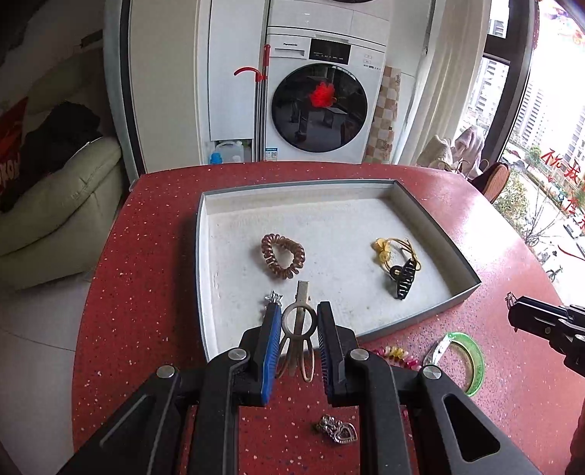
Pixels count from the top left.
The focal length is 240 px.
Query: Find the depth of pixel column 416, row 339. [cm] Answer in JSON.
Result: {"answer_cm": 19.7}
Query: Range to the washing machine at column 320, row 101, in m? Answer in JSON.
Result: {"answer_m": 1.039}
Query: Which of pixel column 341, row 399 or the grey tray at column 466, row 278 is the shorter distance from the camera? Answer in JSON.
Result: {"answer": "pixel column 341, row 399"}
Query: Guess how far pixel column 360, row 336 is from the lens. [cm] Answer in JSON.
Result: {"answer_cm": 16.3}
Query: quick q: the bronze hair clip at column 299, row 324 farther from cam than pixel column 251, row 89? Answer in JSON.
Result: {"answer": false}
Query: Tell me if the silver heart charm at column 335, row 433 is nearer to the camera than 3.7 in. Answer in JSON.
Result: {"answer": false}
